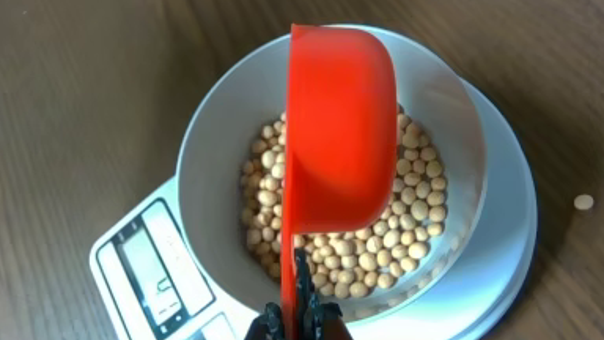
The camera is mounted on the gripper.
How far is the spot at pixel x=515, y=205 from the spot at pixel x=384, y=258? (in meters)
about 0.058 m
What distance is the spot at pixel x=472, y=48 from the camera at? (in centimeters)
about 28.1 cm
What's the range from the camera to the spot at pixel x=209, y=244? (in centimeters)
about 20.6 cm
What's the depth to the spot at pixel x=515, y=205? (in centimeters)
about 21.2 cm
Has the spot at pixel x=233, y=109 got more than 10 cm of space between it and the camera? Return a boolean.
true
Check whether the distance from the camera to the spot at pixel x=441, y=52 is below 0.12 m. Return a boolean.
false
